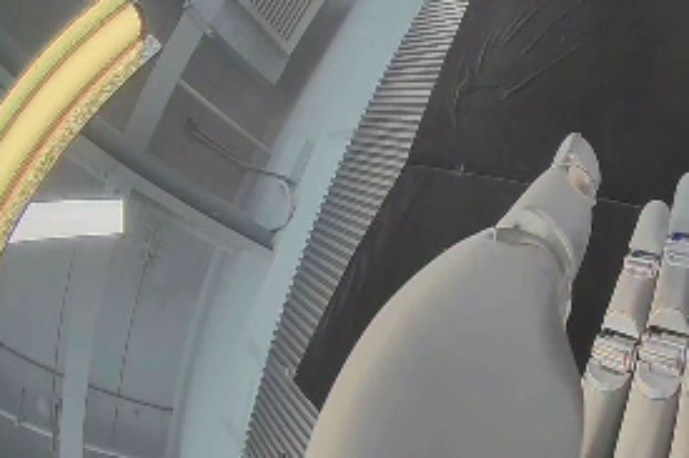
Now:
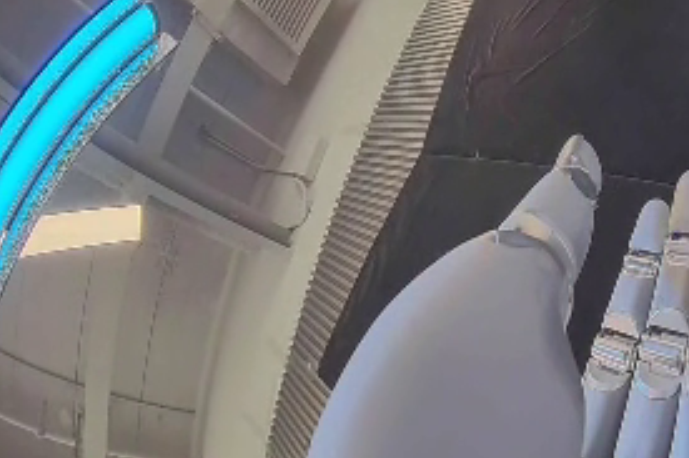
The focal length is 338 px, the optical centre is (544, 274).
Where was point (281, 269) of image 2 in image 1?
[263, 271]
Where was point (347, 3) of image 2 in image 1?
[339, 6]
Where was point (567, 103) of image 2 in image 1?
[554, 122]
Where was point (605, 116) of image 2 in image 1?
[590, 137]
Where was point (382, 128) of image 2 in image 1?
[368, 135]
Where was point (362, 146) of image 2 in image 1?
[347, 152]
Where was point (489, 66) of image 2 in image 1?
[477, 80]
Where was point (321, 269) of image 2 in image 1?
[302, 273]
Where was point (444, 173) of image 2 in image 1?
[428, 186]
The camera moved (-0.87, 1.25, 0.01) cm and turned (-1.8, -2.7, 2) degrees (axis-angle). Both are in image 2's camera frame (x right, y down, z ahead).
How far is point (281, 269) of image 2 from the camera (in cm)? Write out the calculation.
In image 1: (263, 271)
Lens distortion: too large to triangulate
Depth: about 145.4 cm
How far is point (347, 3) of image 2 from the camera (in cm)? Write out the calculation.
In image 1: (339, 6)
Lens distortion: too large to triangulate
Depth: about 184.0 cm
